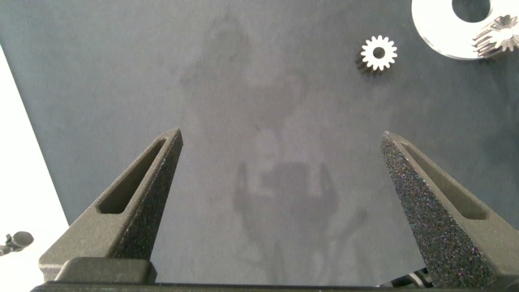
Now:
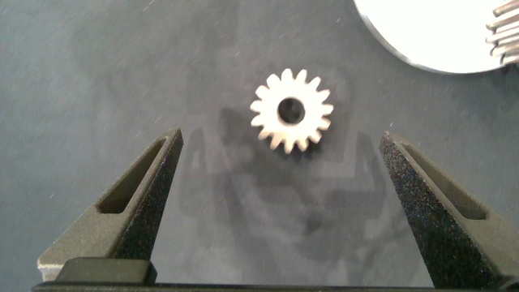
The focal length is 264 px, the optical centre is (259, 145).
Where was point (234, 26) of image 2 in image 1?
[356, 18]
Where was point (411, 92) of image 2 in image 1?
[433, 64]
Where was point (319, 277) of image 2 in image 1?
[370, 148]
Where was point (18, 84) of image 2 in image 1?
[252, 23]
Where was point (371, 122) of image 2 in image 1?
[411, 73]
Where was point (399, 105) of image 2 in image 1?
[426, 68]
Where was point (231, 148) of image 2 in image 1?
[341, 71]
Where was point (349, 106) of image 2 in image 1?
[402, 64]
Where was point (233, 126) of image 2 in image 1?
[345, 61]
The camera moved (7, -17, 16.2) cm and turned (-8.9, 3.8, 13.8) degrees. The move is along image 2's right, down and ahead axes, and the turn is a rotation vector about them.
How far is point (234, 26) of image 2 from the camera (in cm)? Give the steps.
Match in image 1: (356, 18)
Lens distortion: small
Without the rotation = (356, 18) rotated by (8.9, -3.8, -13.8) degrees = (305, -53)
Disparity in y = -53 − 26 = -79 px
Pixels from centre = -53 − 145 = -198 px
Depth = (focal length × move down − pixels from centre × move ahead) ÷ disparity = (264 × (-17) − (-198) × 16.2) ÷ (-79) = (-4488 − (-3207.6)) ÷ (-79) = -1280.4 ÷ (-79) = 16.2 cm
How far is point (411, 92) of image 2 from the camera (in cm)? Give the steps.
Match in image 1: (433, 64)
Lens distortion: small
Without the rotation = (433, 64) rotated by (8.9, -3.8, -13.8) degrees = (391, -19)
Disparity in y = -19 − 92 = -111 px
Pixels from centre = -19 − 145 = -164 px
Depth = (focal length × move down − pixels from centre × move ahead) ÷ disparity = (264 × (-17) − (-164) × 16.2) ÷ (-111) = (-4488 − (-2656.8)) ÷ (-111) = -1831.2 ÷ (-111) = 16.5 cm
